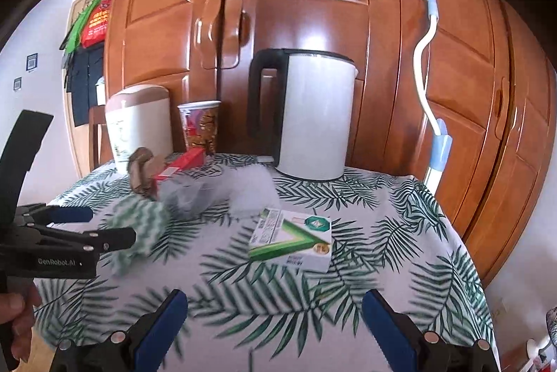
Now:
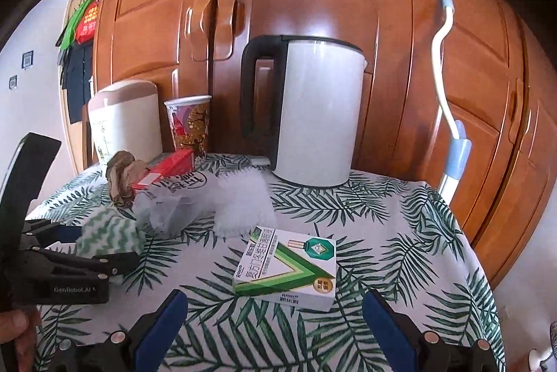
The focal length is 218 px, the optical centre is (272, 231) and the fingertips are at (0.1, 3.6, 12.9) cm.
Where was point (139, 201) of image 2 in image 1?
[165, 187]
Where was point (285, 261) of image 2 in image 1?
[290, 232]
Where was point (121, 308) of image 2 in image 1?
[149, 275]
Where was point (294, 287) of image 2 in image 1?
[298, 250]
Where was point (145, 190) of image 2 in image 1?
[168, 179]
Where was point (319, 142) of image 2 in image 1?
[317, 142]
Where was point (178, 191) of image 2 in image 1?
[201, 178]
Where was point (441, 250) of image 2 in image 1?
[425, 230]
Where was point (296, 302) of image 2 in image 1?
[300, 263]
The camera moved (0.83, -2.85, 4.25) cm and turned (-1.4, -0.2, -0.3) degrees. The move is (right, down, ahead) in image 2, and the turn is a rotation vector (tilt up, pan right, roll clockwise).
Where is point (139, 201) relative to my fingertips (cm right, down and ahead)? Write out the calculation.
Same point in image 1: (165, 187)
Lens distortion: too large to triangulate
Depth ~ 18.8 cm
Right of the camera ~ -13.4 cm
Down from the camera ~ -3.0 cm
From the fingertips = (right, down, depth) - fingertips = (-13.4, -3.0, 18.8) - (0.1, 3.6, 12.9) = (-13.5, -6.6, 5.9) cm
Would the fingertips close on that exact spot? no
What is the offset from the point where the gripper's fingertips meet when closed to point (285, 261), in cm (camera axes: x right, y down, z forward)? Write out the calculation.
Same point in image 1: (290, 232)
Lens distortion: small
Corrected for the turn = (290, 232) rotated by (1.4, 0.2, 0.3) degrees = (291, 227)
Parallax in y = 227 - 261 = -34 px
Pixels from centre = 227 - 231 = -4 px
Depth = (focal length * move down - pixels from centre * move ahead) / parallax = (218 * (-2.85) - (-4) * 4.25) / (-34) = (-621.3 - (-17)) / (-34) = -604.3 / (-34) = 17.8 cm
Right of the camera = (x - centre x) * depth / focal length = (285 - 272) * 17.8 / 218 = 1.1 cm
Down from the camera = (y - centre y) * depth / focal length = (261 - 231) * 17.8 / 218 = 2.4 cm
From the fingertips = (right, down, depth) - fingertips = (1.1, 2.4, 17.8) - (0.1, 3.6, 12.9) = (1.0, -1.2, 4.9) cm
Would the fingertips close on that exact spot? no
